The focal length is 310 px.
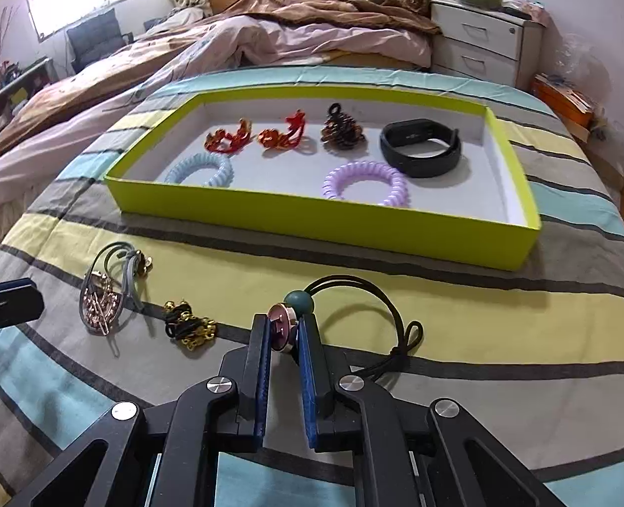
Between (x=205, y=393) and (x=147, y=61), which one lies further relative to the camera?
(x=147, y=61)

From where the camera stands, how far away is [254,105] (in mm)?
270

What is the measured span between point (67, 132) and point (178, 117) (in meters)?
0.497

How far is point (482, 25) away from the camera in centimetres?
76.6

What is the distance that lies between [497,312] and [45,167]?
2.589 ft

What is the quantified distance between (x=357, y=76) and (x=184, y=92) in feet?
0.791

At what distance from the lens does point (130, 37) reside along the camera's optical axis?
5.542ft

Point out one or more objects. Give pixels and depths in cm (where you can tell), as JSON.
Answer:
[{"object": "rounded table", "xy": [534, 312], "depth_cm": 13.2}, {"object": "black band", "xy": [422, 149]}, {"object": "pink round charm", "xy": [281, 329], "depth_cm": 12.0}, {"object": "lime tray", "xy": [319, 221], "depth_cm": 15.8}, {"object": "rose-gold clip", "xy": [103, 302], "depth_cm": 15.3}, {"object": "black-and-gold tie", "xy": [188, 329]}]

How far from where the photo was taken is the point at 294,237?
0.176m

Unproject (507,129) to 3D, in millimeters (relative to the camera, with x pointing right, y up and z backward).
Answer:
(197, 119, -244)

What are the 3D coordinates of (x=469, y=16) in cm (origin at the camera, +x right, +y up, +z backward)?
(61.7, 86.0, -77.8)

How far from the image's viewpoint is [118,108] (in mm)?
529

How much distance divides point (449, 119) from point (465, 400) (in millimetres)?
218

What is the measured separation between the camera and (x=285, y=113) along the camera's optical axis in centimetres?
26.8

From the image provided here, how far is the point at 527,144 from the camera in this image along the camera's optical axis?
8.93 inches

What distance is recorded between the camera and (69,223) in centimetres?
20.4

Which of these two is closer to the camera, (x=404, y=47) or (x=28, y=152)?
(x=28, y=152)

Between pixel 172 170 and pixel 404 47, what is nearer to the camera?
pixel 172 170
